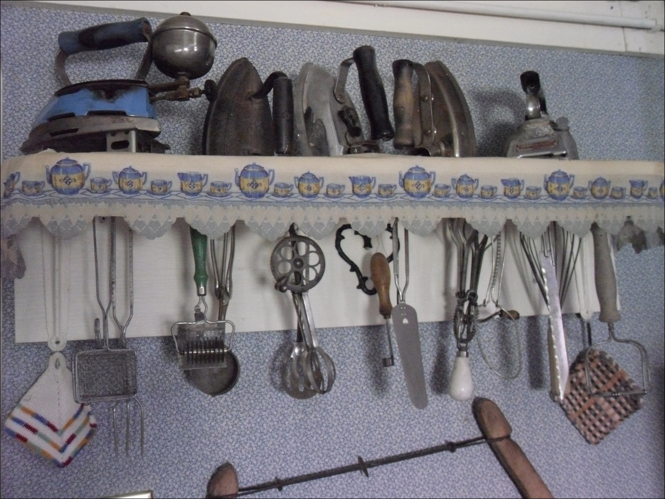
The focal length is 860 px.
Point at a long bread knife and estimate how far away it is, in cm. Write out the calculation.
Position in the image: (554, 334)
Opposite edges: (548, 257), (560, 402)
Span in the image = √((560 - 548)² + (402 - 257)²) = 145 px
Physical span ≈ 21.1 cm
Depth = focal length · physical span / span in the image = 860 · 21.1 / 145 = 125.1 cm
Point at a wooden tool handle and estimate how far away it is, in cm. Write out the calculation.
Position in the image: (604, 277)
Opposite edges: (594, 222), (611, 322)
Span in the image = √((611 - 594)² + (322 - 222)²) = 101 px
Physical span ≈ 14.6 cm
Depth = focal length · physical span / span in the image = 860 · 14.6 / 101 = 124.3 cm
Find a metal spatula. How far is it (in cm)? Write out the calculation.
Position in the image: (407, 328)
Opposite edges: (395, 219), (419, 408)
Span in the image = √((419 - 395)² + (408 - 219)²) = 191 px
Physical span ≈ 26.3 cm
Depth = focal length · physical span / span in the image = 860 · 26.3 / 191 = 118.4 cm
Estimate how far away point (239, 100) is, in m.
1.144
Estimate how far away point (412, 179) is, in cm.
110.0
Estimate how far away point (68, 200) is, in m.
1.027
